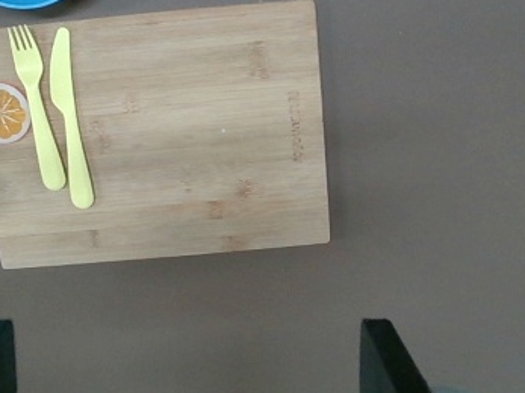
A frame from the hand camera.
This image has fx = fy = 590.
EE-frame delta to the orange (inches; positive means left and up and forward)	[8.0, 1.2, 15.6]
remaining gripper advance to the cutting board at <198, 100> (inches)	15.6
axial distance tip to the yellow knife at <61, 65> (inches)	15.5
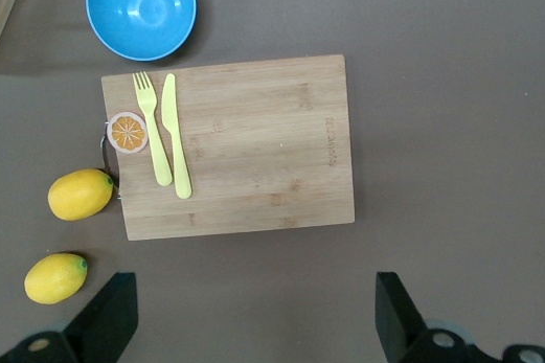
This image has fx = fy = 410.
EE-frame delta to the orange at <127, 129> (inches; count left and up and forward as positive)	[8.0, 1.0, 15.6]
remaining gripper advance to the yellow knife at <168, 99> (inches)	15.5
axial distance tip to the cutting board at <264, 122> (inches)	15.6
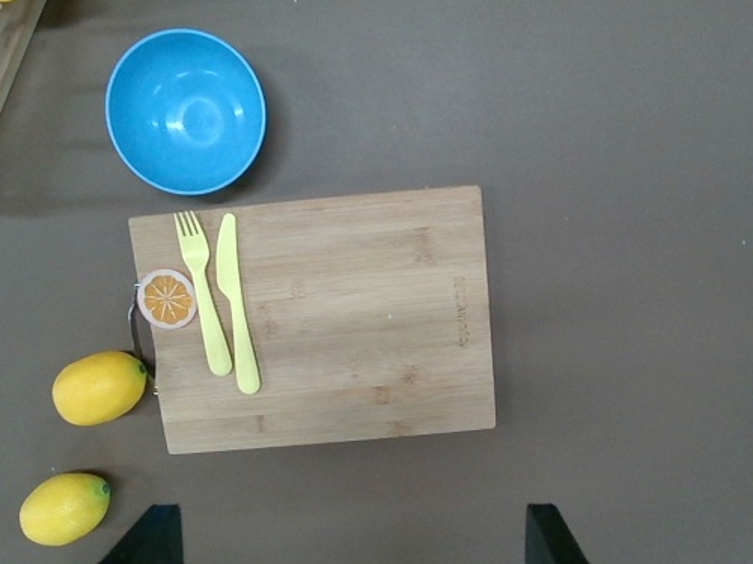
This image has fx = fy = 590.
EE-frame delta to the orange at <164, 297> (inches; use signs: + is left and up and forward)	[8.1, 1.1, 15.5]
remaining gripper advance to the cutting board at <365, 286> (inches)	15.6
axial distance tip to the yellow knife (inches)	15.4
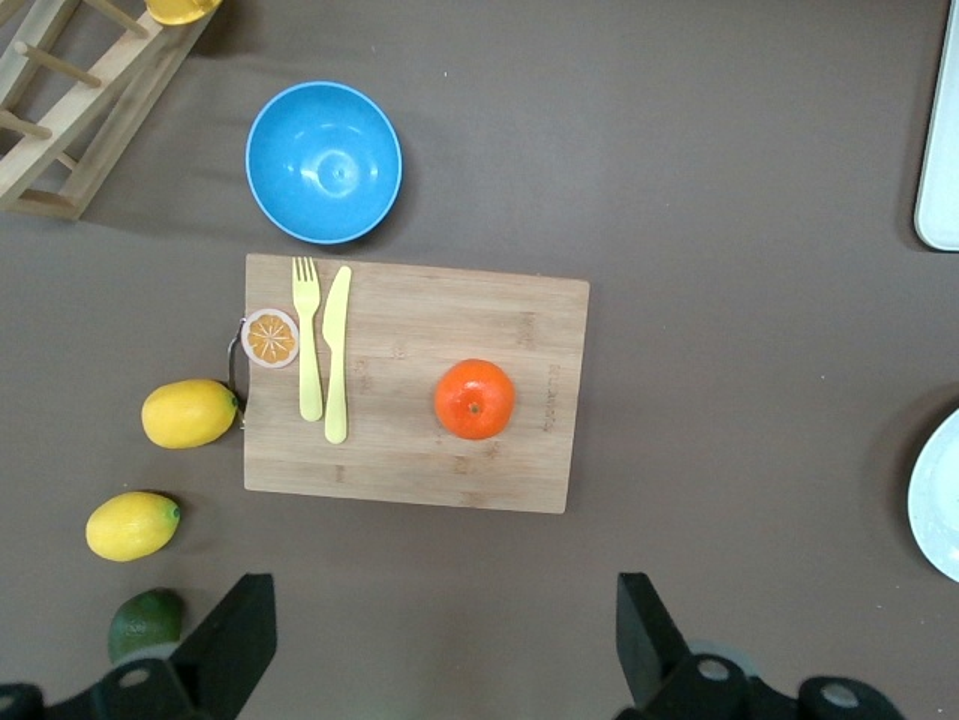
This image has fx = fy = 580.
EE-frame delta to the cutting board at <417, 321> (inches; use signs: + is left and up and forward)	[2.2, 2.8, 16.1]
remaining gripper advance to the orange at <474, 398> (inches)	14.2
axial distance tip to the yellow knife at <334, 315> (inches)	15.9
